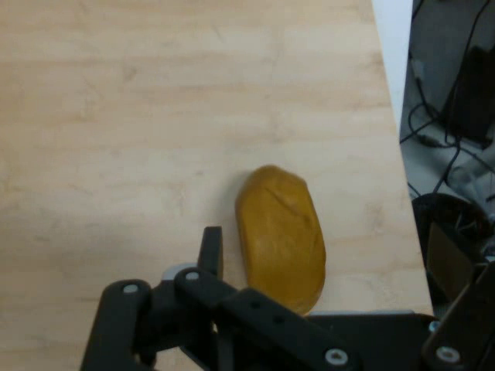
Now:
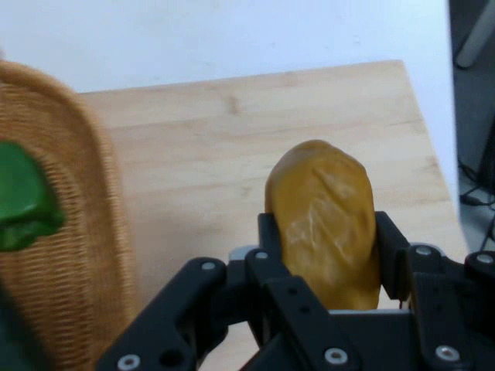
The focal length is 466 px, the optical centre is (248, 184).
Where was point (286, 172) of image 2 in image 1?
moved
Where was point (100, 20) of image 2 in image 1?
out of view
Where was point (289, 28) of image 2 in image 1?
out of view
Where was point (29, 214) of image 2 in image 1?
out of view
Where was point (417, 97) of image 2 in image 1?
out of view
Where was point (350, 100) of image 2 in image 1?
out of view
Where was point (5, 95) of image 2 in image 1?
out of view
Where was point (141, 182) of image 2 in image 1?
out of view
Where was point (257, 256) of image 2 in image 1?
on the gripper
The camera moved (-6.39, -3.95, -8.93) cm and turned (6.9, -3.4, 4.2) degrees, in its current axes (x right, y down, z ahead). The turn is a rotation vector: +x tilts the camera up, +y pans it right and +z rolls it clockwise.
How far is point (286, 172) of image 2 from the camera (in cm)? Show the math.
Same point in image 1: it moved, so can't triangulate
Depth ≈ 19.7 cm
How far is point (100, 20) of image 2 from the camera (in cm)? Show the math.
Same point in image 1: out of view, so can't triangulate
Depth ≈ 52.5 cm
